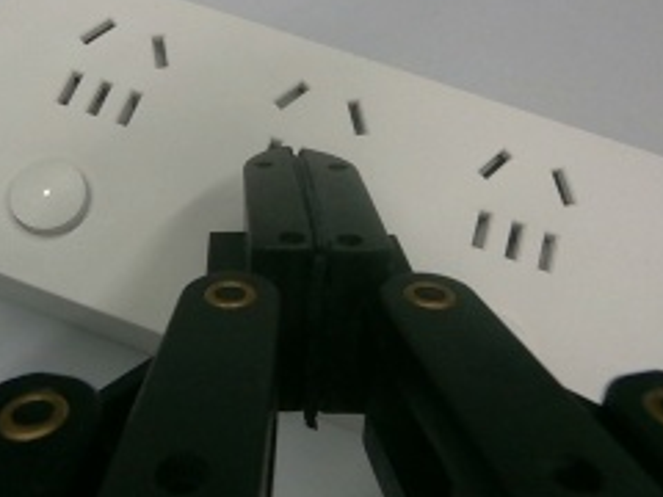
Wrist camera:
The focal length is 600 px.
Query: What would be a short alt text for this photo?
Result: Black gripper over a white power strip
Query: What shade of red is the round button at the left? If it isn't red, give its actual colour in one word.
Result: White
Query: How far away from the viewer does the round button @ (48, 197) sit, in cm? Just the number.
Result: 10.5
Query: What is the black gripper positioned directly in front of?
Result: A white power strip
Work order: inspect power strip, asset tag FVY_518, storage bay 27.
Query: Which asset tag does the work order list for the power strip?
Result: FVY_518
